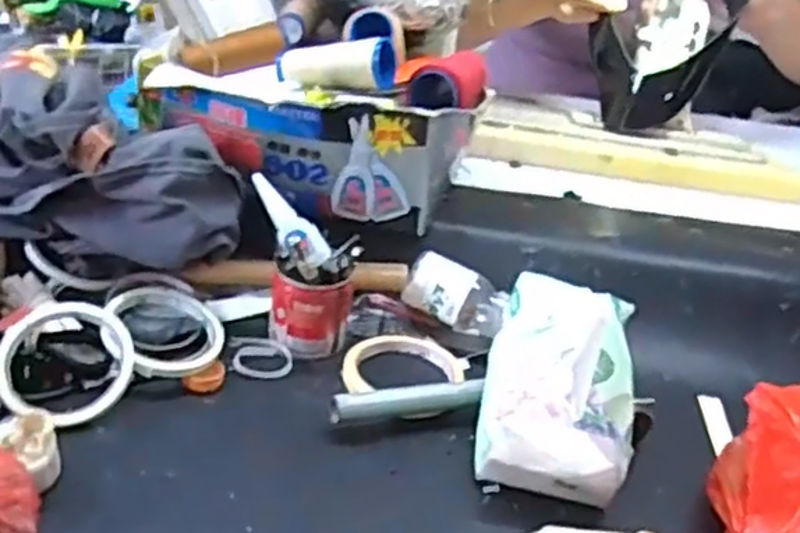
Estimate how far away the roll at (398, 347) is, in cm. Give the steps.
Edges: (339, 375), (462, 359)
Physical size ≈ 9.9 cm
Apparent size = √((462 − 339)² + (375 − 359)²) = 124 px
Focal length ≈ 870 px
Distance from the camera = focal length × physical size ÷ apparent size = 870 × 9.9 ÷ 124 = 69.5 cm
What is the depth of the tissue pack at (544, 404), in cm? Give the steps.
Edges: (554, 278), (555, 498)
Physical size ≈ 15.5 cm
Apparent size = √((555 − 554)² + (498 − 278)²) = 220 px
Distance from the camera = focal length × physical size ÷ apparent size = 870 × 15.5 ÷ 220 = 61.3 cm
